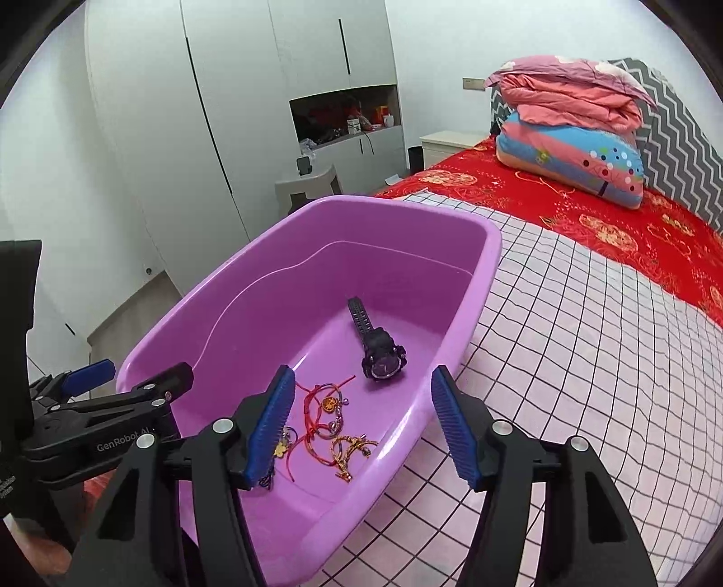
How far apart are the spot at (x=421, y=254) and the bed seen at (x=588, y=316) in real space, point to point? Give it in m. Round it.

~0.34 m

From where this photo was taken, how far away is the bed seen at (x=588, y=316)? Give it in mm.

~372 mm

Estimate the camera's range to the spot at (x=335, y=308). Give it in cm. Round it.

~44 cm

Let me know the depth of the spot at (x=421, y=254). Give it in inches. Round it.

~13 in

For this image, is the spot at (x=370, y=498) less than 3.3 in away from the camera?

nope

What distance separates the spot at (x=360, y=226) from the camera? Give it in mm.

~357 mm

